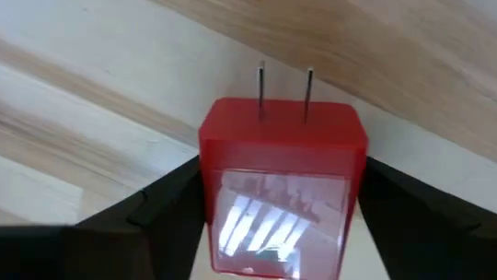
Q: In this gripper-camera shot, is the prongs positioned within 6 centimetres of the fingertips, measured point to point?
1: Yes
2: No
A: 1
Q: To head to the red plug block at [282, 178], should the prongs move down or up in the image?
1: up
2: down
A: 2
